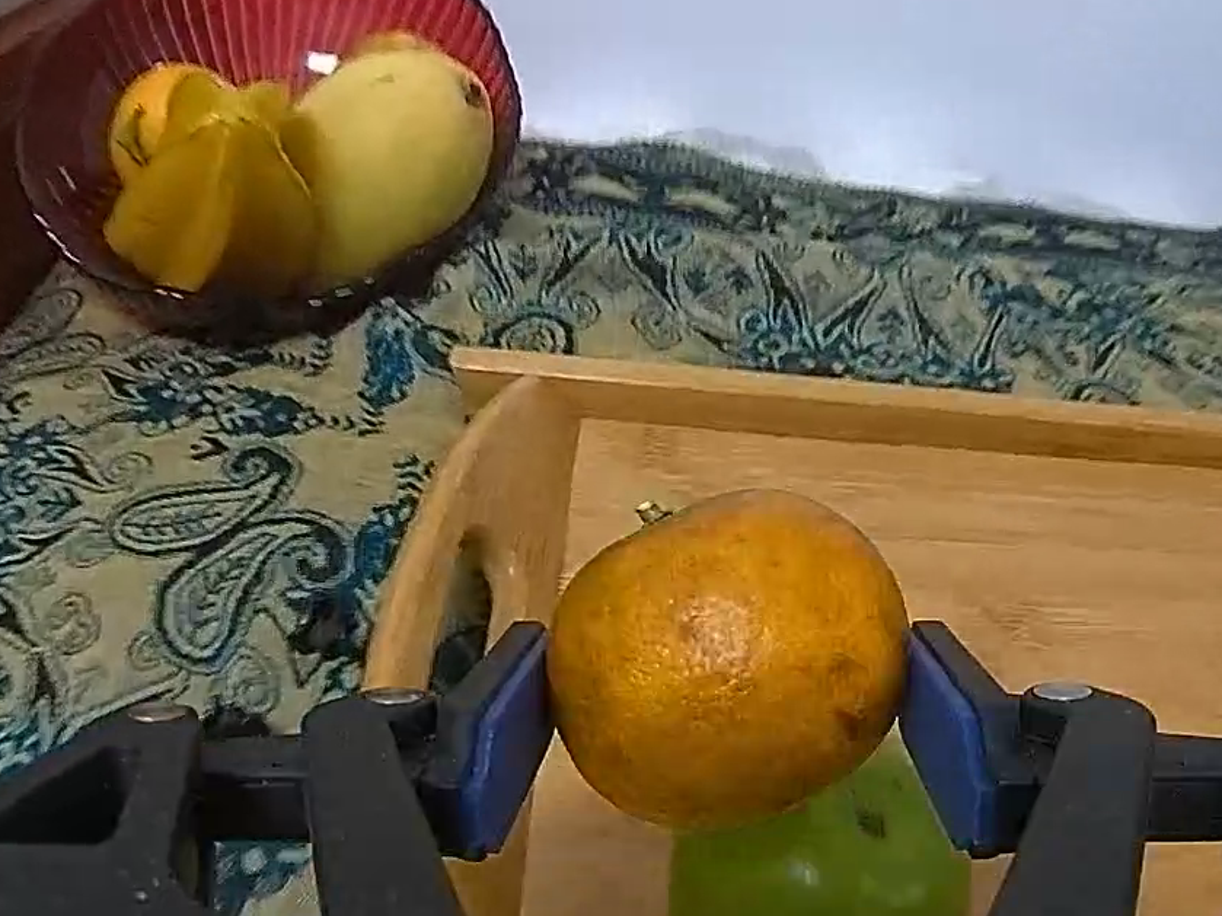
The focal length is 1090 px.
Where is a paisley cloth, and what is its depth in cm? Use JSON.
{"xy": [127, 517], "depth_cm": 31.2}
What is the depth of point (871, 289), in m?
0.439
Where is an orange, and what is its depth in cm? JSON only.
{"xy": [726, 661], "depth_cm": 13.0}
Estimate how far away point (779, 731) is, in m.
0.130
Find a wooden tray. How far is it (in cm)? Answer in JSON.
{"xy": [1203, 570], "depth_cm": 33.2}
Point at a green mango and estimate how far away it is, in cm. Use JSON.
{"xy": [864, 859], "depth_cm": 18.3}
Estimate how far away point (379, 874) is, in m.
0.070
